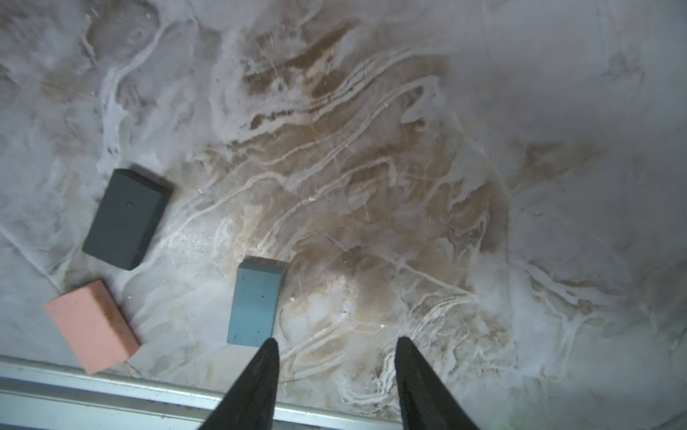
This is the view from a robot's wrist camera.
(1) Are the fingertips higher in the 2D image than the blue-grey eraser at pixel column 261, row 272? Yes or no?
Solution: No.
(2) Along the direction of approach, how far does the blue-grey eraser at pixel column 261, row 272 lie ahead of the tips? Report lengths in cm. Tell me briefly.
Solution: Close to 4.4cm.
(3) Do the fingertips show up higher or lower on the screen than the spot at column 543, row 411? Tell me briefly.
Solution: In the image, the fingertips appear higher than the spot at column 543, row 411.
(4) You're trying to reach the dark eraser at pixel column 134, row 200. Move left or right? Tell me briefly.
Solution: Left, I think.
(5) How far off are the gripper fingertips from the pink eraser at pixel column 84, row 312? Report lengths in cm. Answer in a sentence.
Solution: I estimate 13.9cm.
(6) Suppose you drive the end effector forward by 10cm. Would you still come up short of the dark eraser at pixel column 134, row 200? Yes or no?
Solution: No.
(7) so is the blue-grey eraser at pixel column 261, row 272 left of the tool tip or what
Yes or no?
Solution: Yes.
